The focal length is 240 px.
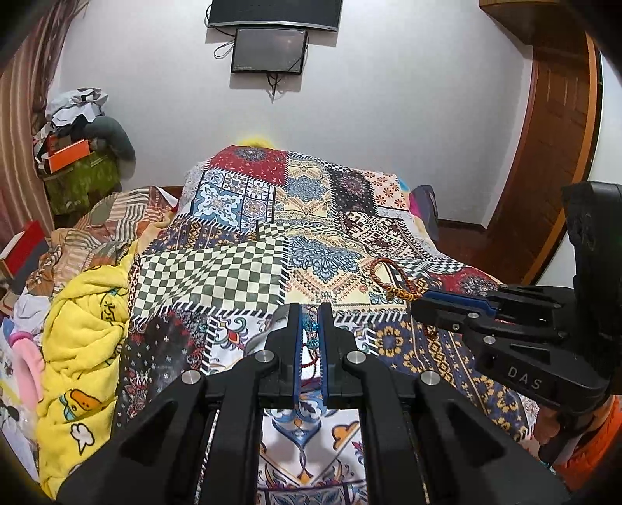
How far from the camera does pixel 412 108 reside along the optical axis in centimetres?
127.8

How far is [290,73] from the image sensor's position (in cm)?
105.4

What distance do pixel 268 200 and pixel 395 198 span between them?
0.434 m

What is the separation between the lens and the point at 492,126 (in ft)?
4.404

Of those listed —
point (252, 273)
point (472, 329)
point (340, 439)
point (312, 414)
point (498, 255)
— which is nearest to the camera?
point (472, 329)

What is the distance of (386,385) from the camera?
6.4 cm

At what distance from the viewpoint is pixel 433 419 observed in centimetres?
4.7

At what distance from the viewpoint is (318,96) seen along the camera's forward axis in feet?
3.962

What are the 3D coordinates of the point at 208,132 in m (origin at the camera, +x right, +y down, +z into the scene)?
(-0.635, -0.727, 1.246)

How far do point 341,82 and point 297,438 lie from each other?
1548 mm

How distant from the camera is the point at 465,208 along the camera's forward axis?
182.7 cm

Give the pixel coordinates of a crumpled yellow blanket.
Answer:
(85, 338)

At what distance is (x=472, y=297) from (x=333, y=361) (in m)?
0.121

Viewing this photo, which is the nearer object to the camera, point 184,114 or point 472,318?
point 472,318

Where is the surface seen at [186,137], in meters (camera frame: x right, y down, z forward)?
(-0.793, -0.712, 1.232)

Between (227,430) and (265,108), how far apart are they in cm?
149.2

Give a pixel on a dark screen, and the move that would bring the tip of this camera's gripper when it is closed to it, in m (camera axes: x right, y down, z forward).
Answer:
(268, 48), offset (-0.234, -1.126, 0.804)

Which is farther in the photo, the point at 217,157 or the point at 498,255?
the point at 498,255

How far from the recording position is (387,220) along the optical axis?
27.72 inches
